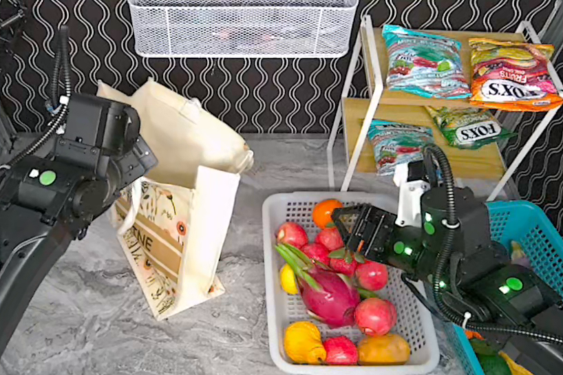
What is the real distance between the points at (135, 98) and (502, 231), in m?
0.753
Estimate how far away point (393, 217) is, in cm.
66.4
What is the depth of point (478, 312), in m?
0.526
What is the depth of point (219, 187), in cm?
81.7
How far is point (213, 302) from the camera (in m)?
0.960
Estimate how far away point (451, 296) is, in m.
0.558
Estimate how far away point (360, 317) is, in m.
0.845
